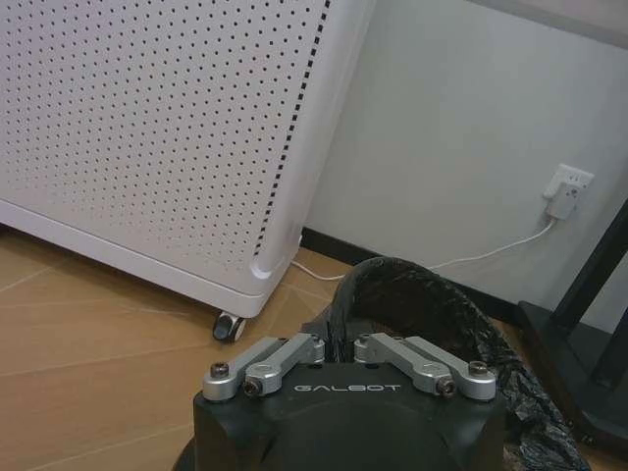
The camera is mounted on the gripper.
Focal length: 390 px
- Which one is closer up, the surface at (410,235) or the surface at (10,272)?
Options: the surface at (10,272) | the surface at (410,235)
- the surface at (10,272)
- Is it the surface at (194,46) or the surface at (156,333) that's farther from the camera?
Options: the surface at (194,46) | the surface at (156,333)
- the surface at (156,333)
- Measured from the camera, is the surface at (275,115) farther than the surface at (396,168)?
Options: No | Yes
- No
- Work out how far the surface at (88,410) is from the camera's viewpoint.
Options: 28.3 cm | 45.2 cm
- 45.2 cm
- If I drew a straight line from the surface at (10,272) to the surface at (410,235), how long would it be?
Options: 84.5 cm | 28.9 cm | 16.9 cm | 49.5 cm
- 84.5 cm
